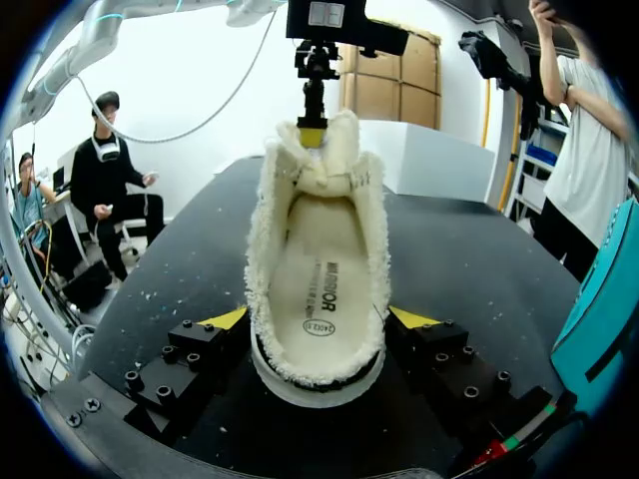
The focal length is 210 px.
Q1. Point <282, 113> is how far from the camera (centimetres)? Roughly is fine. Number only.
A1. 132

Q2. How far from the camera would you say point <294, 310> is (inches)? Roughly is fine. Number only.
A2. 5

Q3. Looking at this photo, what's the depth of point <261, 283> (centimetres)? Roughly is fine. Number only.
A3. 10

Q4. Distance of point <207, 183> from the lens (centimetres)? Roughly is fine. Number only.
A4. 151

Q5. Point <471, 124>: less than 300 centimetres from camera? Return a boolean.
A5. true

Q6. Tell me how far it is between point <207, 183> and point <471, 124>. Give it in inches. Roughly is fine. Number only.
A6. 95

